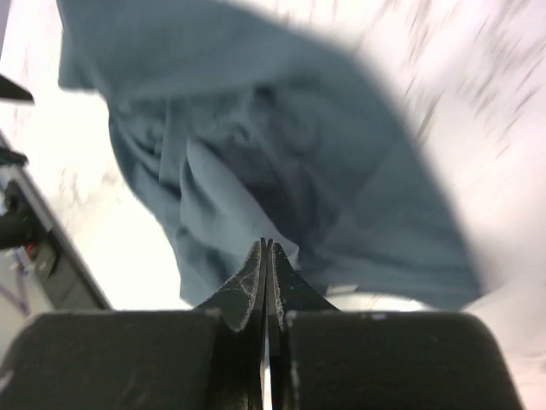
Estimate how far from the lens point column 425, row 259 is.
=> Approximately 24.7 cm.
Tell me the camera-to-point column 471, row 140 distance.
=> Approximately 22.4 cm.
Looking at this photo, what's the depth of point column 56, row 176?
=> Approximately 53.4 cm.
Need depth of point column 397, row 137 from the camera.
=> Approximately 24.9 cm.
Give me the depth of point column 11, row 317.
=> Approximately 68.5 cm.
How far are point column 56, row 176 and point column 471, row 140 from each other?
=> Approximately 57.1 cm.
